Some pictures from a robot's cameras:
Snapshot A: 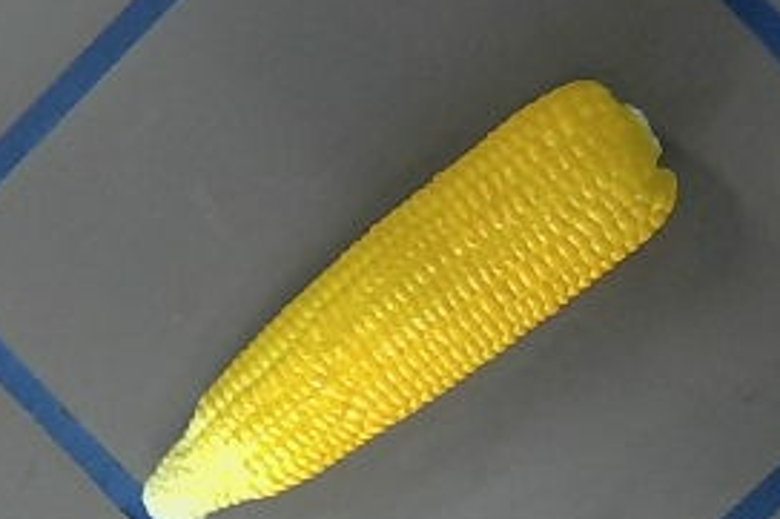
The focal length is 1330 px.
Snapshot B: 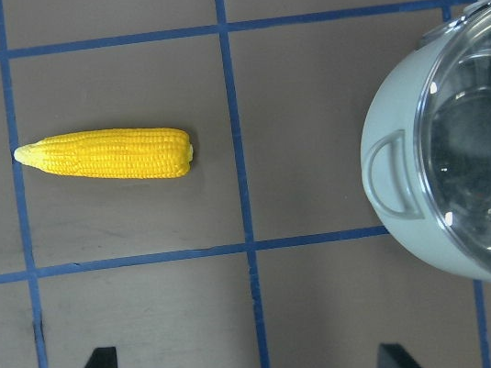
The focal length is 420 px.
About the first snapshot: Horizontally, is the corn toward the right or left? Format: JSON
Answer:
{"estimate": "right"}
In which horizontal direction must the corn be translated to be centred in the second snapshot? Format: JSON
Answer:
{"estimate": "right"}
